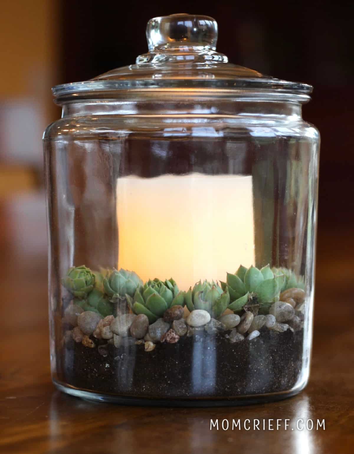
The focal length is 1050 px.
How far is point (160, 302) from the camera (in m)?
0.579
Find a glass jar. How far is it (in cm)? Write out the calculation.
Pixel: (182, 227)
Edges: (180, 404), (182, 14)
Size in the image = √((182 - 180)² + (404 - 14)²) = 390 px
Real size ≈ 22.4 cm
Depth = focal length × real size / size in the image = 1050 × 22.4 / 390 = 60.3 cm
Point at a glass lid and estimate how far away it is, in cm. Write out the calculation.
Pixel: (180, 64)
Edges: (52, 90), (310, 86)
Size in the image = √((310 - 52)² + (90 - 86)²) = 258 px
Real size ≈ 15.1 cm
Depth = focal length × real size / size in the image = 1050 × 15.1 / 258 = 61.5 cm
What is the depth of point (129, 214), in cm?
60.5
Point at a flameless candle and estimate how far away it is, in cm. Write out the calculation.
Pixel: (186, 226)
Edges: (118, 226), (252, 225)
Size in the image = √((252 - 118)² + (226 - 225)²) = 134 px
Real size ≈ 7.7 cm
Depth = focal length × real size / size in the image = 1050 × 7.7 / 134 = 60.3 cm
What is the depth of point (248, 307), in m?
0.591
